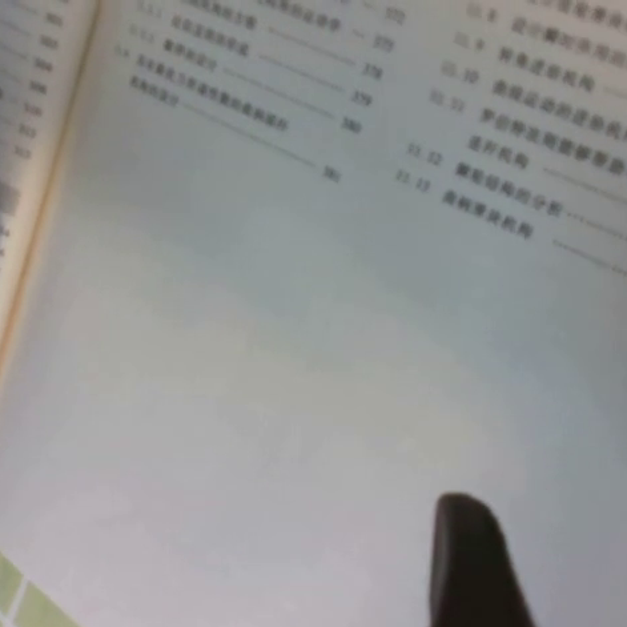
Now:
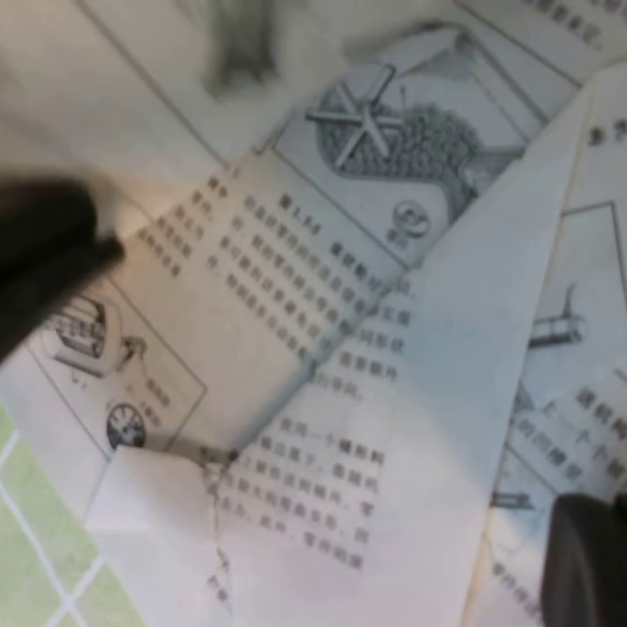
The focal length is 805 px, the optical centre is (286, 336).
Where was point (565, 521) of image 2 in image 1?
on the gripper
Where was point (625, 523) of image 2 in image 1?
on the gripper
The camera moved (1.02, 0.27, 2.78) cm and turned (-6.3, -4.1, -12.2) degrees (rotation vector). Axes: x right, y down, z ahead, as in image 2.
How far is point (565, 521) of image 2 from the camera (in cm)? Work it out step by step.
Match in image 1: it moves with the camera, so can't triangulate
Estimated depth ≈ 10.7 cm
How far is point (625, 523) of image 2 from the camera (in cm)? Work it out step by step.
Match in image 1: it moves with the camera, so can't triangulate
Estimated depth ≈ 10.4 cm
